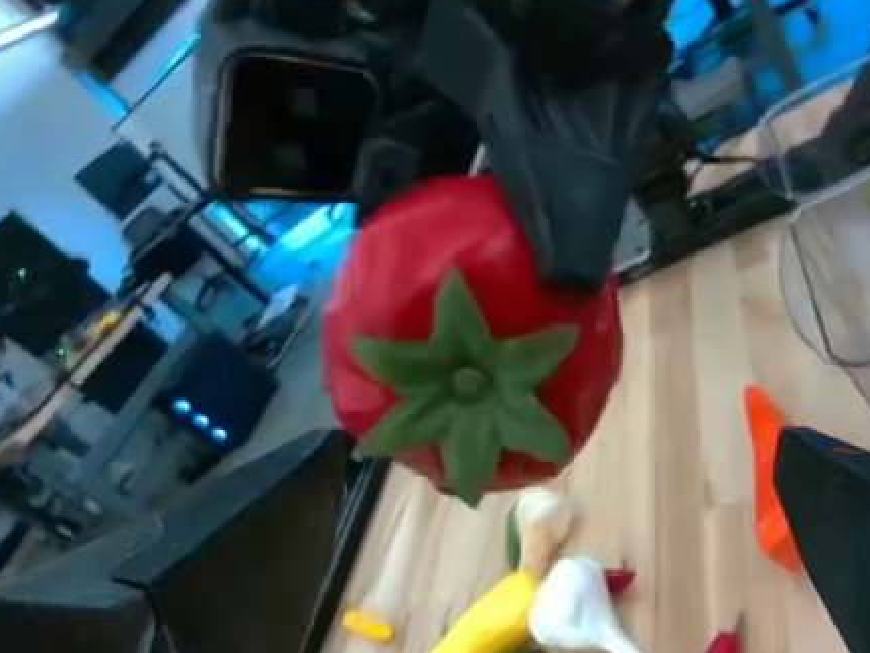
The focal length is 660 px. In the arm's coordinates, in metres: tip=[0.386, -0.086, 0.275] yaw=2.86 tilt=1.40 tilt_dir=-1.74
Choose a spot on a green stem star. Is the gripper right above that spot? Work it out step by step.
Green stem star: at (463, 378)
Spot straight below the gripper: below the image
Offset right in the image ≈ -0.014 m
Offset up in the image ≈ 0.022 m
Image right, in the arm's axes = (cos(yaw), sin(yaw)) = (cos(2.86), sin(2.86)) = (-0.961, 0.278)
Image up, in the arm's axes = (-sin(yaw), cos(yaw)) = (-0.278, -0.961)
Move = offset right × image right + offset up × image up = -0.014 × (-0.961, 0.278) + 0.022 × (-0.278, -0.961) = (0.007, -0.025) m
Goal = tip + move = (0.386, -0.086) + (0.007, -0.025) = (0.393, -0.111) m
Distance to move = √(0.007² + (-0.025)²) = 0.026 m
Lined up (within 0.02 m)? 0.026 ≥ 0.02, so no
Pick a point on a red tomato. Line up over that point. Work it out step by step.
Red tomato: at (441, 238)
Spot straight below the gripper: below the image
Offset right in the image ≈ -0.004 m
Offset up in the image ≈ 0.036 m
Image right, in the arm's axes = (cos(yaw), sin(yaw)) = (cos(2.86), sin(2.86)) = (-0.961, 0.278)
Image up, in the arm's axes = (-sin(yaw), cos(yaw)) = (-0.278, -0.961)
Move = offset right × image right + offset up × image up = -0.004 × (-0.961, 0.278) + 0.036 × (-0.278, -0.961) = (-0.006, -0.036) m
Goal = tip + move = (0.386, -0.086) + (-0.006, -0.036) = (0.380, -0.122) m
Distance to move = √((-0.006)² + (-0.036)²) = 0.036 m
Already lined up (within 0.02 m)? 0.036 ≥ 0.02, so no
